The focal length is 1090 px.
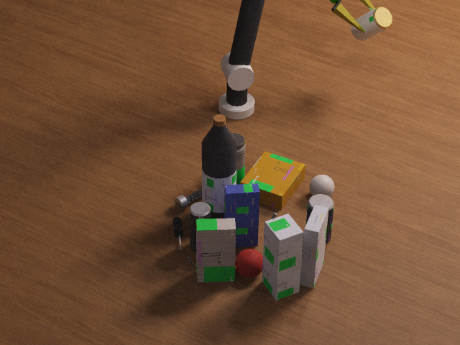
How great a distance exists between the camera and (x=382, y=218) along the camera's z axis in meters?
2.86

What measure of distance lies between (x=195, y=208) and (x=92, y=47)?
98.2cm

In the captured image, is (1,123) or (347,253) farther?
(1,123)

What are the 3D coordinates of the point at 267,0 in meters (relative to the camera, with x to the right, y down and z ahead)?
(0.127, -0.581, 3.688)

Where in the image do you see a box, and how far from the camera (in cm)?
(243, 212), 268.9 cm

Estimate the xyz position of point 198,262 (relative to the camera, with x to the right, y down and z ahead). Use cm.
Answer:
(-7.7, 21.7, 262.4)

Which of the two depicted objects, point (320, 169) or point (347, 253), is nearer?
point (347, 253)

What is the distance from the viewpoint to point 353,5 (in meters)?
3.67

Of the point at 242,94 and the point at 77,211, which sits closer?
the point at 77,211

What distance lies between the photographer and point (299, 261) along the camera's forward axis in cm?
257.7

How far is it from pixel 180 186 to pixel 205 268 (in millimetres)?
369

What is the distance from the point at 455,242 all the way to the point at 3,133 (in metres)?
1.29

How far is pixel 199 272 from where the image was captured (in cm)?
264.6

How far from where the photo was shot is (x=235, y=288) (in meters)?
2.65

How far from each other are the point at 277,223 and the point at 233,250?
0.456 ft

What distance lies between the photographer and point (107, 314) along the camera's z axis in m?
2.58

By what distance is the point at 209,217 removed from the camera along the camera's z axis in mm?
2680

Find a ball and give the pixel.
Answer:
(321, 185)

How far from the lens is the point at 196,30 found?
3538 mm
